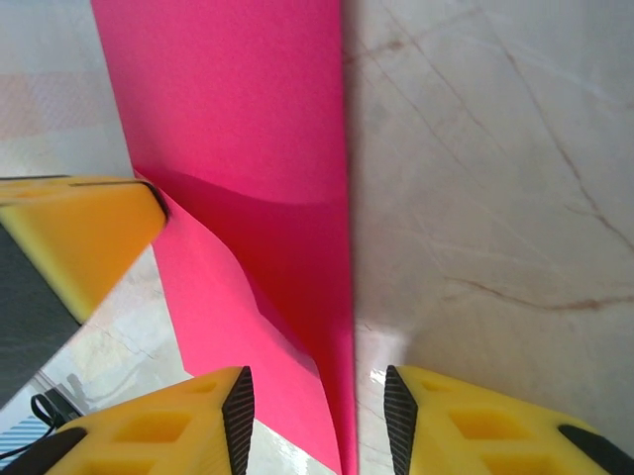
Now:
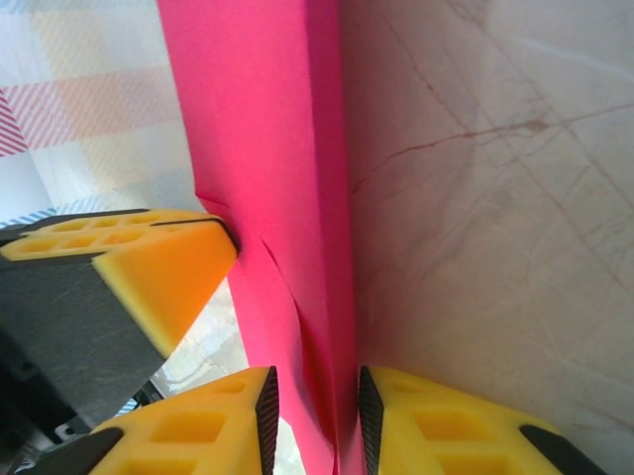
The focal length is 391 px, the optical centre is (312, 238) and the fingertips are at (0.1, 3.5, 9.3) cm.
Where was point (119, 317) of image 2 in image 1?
[27, 276]
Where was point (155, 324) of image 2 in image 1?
[69, 284]
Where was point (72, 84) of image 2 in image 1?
out of view
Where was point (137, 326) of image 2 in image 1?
[48, 286]
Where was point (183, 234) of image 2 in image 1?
[107, 191]
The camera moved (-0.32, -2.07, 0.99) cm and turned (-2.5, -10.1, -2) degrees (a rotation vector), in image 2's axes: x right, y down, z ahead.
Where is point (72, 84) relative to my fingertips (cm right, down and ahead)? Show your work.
Same point in image 1: out of view, so can't triangulate
Depth: about 21.8 cm
Right of the camera: about -13.5 cm
Down from the camera: about -8.7 cm
Offset = (right, down, depth) - fingertips = (-13.5, -8.7, 21.8) - (0.1, 3.5, 9.3) = (-13.6, -12.2, 12.5) cm
Is that point where the fingertips would close? no
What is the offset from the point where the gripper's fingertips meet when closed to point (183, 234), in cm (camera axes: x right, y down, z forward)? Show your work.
Same point in image 1: (107, 191)
Lens distortion: small
Without the rotation = (107, 191) rotated by (2.5, 10.1, 2) degrees = (189, 172)
Parallax in y = 172 - 234 = -62 px
Pixels from centre = 172 - 238 = -66 px
Depth = (focal length * move down - pixels from centre * move ahead) / parallax = (391 * (-2.07) - (-66) * 0.99) / (-62) = (-809.37 - (-65.34)) / (-62) = -744.03 / (-62) = 12.0 cm
Right of the camera = (x - centre x) * depth / focal length = (183 - 312) * 12.0 / 391 = -4.0 cm
Down from the camera = (y - centre y) * depth / focal length = (234 - 238) * 12.0 / 391 = -0.1 cm
Offset = (right, down, depth) - fingertips = (-4.0, -0.1, 12.0) - (0.1, 3.5, 9.3) = (-4.1, -3.6, 2.7) cm
Is that point where the fingertips would close? no
